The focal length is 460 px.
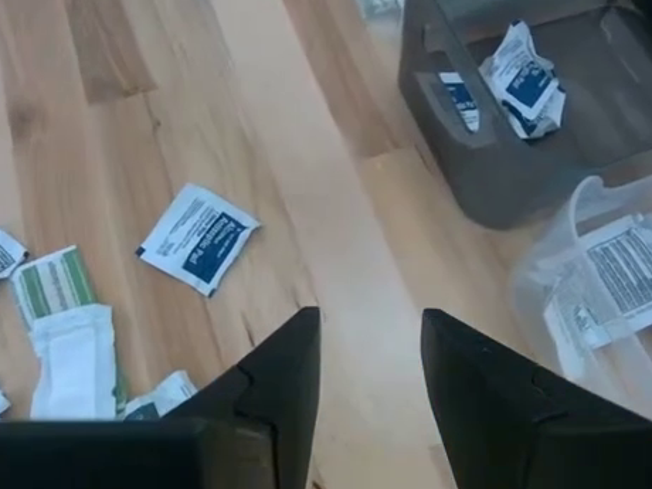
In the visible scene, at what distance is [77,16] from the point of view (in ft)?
0.939

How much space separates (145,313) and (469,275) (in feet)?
0.537

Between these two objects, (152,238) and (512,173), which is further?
(152,238)

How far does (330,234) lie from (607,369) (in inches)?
5.70

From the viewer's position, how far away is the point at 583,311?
203 mm

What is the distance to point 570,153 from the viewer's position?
263mm

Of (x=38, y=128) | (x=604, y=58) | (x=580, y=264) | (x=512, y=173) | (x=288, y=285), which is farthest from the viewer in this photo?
(x=604, y=58)

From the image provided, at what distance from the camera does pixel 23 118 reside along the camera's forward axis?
0.259 meters

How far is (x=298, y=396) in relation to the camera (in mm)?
74

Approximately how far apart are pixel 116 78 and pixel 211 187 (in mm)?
94

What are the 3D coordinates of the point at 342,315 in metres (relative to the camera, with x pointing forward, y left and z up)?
(0.227, -0.008, -0.035)

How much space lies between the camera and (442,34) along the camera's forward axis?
0.651 feet

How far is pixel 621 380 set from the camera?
0.203 meters

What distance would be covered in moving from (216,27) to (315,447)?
0.249 m

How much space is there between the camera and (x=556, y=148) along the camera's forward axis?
26.3 cm

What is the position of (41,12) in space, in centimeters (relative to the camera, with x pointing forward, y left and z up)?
(28.7, 17.8, 14.6)

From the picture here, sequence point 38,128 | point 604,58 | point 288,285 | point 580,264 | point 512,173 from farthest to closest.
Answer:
point 604,58 → point 38,128 → point 288,285 → point 512,173 → point 580,264

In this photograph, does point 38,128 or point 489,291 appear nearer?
point 489,291

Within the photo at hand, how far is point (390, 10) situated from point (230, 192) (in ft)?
0.530

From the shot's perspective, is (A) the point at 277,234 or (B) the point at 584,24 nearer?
(A) the point at 277,234

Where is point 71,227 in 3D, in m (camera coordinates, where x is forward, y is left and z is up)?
(0.237, 0.132, 0.009)

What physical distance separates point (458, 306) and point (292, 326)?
0.156 metres

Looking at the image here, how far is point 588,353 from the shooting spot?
0.692 feet
